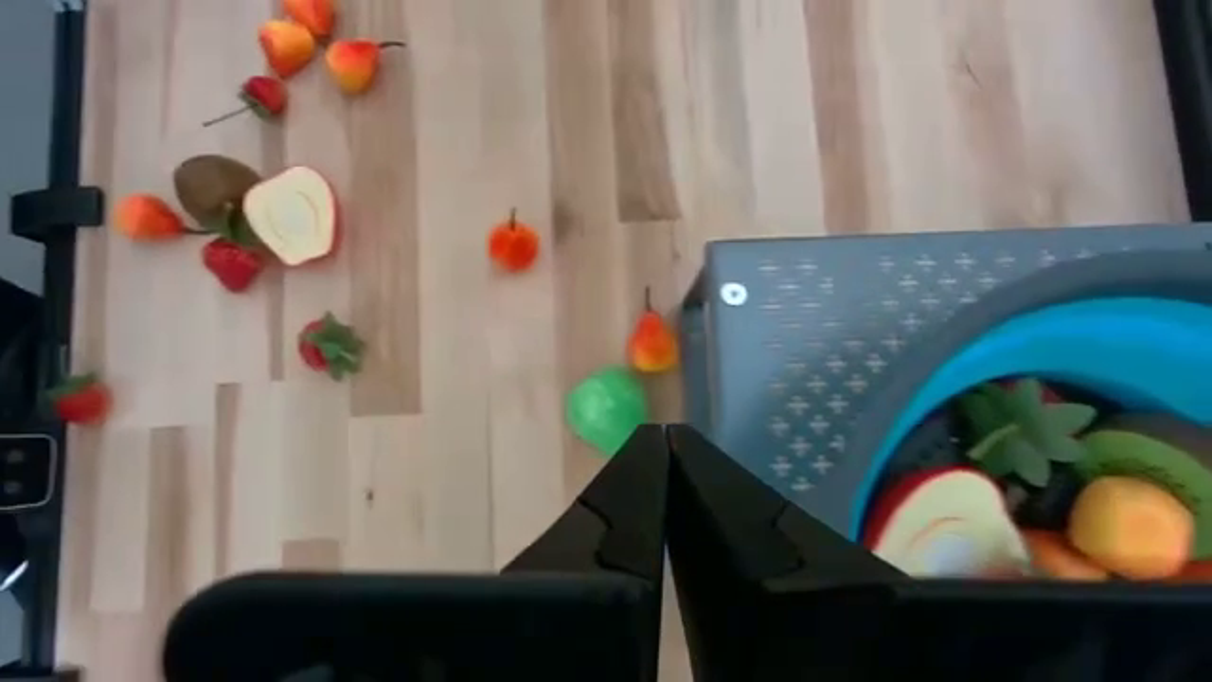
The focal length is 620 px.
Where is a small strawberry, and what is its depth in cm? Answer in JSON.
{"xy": [330, 343], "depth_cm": 36.4}
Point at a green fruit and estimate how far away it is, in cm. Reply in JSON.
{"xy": [603, 404], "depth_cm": 36.3}
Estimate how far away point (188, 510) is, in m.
0.38
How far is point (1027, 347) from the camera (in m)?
0.20
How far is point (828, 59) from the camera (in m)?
0.41
